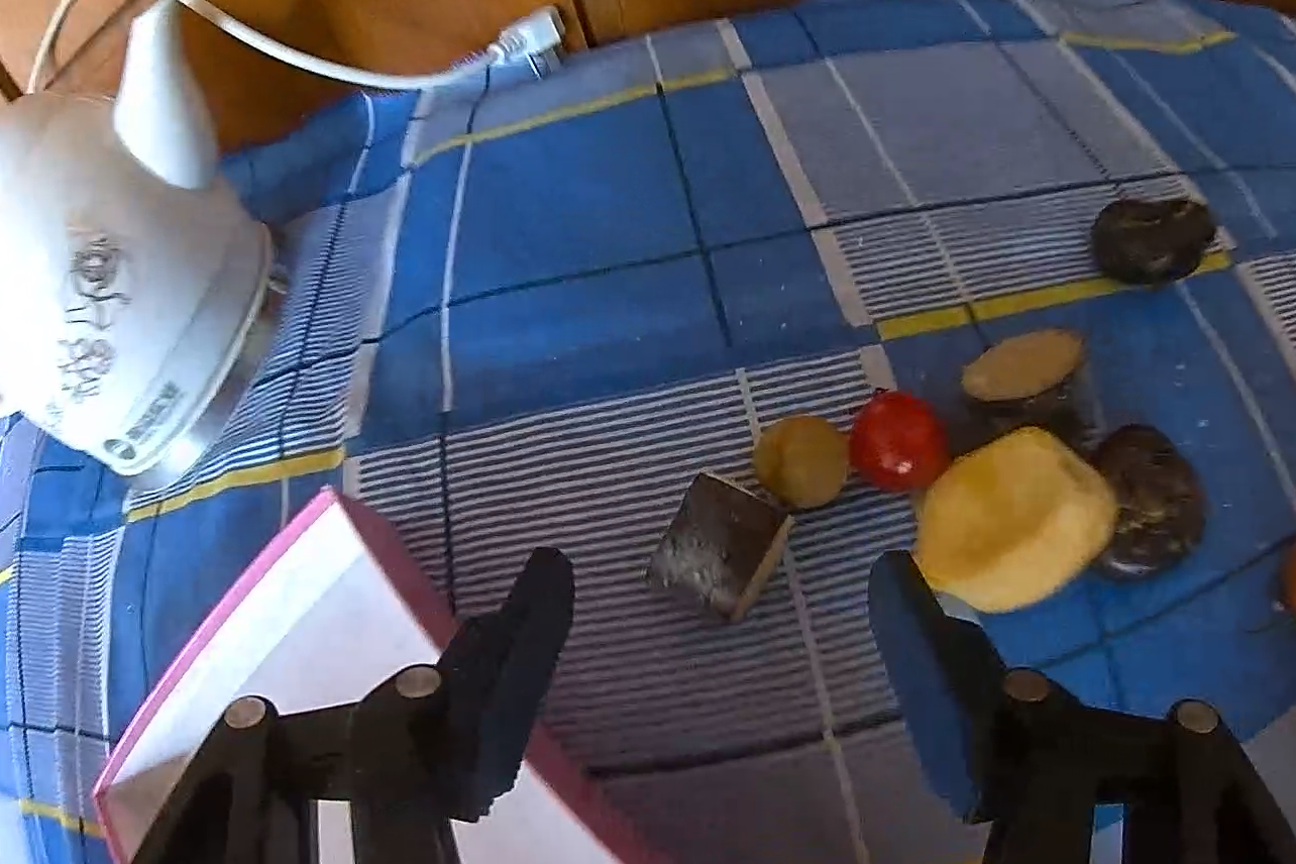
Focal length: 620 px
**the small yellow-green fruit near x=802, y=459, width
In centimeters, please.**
2.4 centimeters

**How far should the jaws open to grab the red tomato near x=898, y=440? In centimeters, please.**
2.7 centimeters

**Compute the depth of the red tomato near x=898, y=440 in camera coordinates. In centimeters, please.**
15.0 centimeters

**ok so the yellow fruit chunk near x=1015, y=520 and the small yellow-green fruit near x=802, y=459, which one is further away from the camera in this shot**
the small yellow-green fruit

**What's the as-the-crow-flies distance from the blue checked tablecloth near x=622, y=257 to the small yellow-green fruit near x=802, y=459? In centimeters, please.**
10.4 centimeters

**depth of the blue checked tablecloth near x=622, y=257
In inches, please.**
8.4 inches

